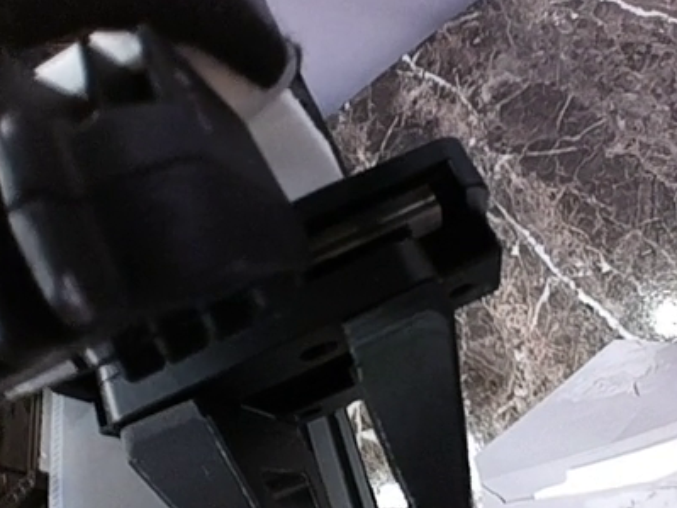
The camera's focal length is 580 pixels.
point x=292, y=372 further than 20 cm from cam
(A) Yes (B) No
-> (B) No
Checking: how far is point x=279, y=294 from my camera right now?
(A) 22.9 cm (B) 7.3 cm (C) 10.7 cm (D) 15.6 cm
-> (C) 10.7 cm
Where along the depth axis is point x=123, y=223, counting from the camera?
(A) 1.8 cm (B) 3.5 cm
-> (B) 3.5 cm
